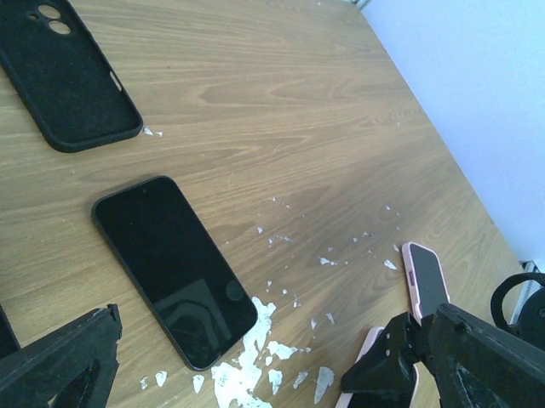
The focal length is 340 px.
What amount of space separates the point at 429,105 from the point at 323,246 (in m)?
0.577

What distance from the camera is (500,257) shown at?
64.5 cm

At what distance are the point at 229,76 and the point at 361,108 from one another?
0.260m

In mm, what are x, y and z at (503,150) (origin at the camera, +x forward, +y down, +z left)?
(698, -120, -491)

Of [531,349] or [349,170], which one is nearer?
[531,349]

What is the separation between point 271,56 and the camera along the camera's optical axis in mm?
465

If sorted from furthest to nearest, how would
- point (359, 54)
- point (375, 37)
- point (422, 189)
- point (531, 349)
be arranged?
point (375, 37)
point (359, 54)
point (422, 189)
point (531, 349)

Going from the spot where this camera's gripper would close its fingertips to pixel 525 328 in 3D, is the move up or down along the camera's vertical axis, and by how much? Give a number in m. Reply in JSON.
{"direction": "down", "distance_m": 0.035}

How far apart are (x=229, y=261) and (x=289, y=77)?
11.73 inches

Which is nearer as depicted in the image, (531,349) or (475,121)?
(531,349)

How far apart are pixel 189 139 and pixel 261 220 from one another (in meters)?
0.106

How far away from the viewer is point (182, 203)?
28.1 centimetres

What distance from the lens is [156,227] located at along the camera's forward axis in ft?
0.851

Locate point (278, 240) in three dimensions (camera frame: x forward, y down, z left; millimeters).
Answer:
(334, 33, -7)

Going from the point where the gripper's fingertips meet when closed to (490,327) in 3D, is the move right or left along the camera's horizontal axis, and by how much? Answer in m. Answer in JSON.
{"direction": "right", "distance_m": 0.049}

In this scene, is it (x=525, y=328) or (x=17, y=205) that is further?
(x=17, y=205)

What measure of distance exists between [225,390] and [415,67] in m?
0.786

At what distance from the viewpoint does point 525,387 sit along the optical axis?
6.0 cm

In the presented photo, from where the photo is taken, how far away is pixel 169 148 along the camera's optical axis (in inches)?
12.01

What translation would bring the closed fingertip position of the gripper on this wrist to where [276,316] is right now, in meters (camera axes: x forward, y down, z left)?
(0.202, 0.063, -0.004)

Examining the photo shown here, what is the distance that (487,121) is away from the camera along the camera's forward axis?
702 millimetres

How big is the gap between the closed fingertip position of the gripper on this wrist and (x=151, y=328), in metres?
0.171

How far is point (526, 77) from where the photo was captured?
641 millimetres

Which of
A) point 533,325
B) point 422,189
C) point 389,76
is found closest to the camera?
point 533,325

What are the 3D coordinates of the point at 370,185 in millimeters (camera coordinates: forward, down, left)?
(477, -31, -142)

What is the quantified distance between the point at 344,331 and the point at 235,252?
0.462 ft

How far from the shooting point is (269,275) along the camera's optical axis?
311 millimetres
